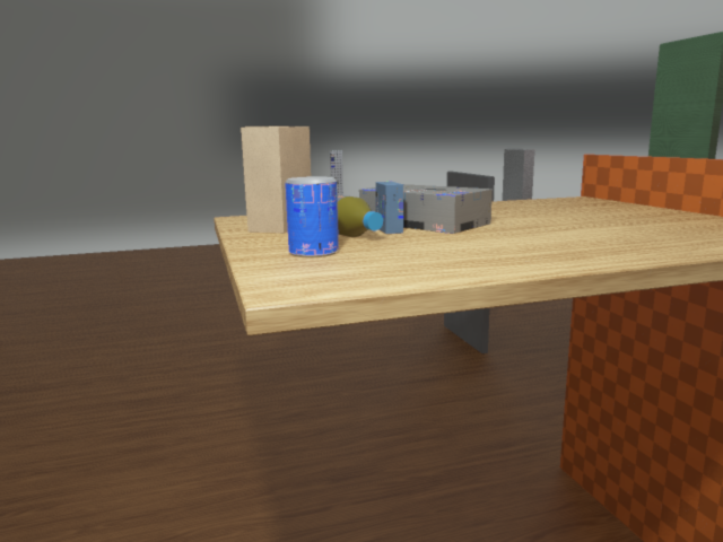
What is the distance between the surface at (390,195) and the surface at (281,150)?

Roughly 20.6 centimetres.

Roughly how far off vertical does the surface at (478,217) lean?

Roughly 0 degrees.

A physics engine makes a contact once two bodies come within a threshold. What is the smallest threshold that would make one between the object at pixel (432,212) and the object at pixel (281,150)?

Roughly 9.8 centimetres.

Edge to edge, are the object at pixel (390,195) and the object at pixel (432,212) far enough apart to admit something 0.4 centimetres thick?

Yes.

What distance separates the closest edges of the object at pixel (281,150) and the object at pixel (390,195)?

Roughly 14.8 centimetres.

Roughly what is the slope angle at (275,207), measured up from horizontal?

Roughly 90 degrees.

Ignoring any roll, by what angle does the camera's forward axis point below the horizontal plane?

Roughly 14 degrees.

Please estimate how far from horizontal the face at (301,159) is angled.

Roughly 90 degrees.

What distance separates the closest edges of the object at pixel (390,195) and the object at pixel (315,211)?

Roughly 15.0 centimetres.

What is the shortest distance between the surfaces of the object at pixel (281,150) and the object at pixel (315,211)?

Roughly 15.0 centimetres.

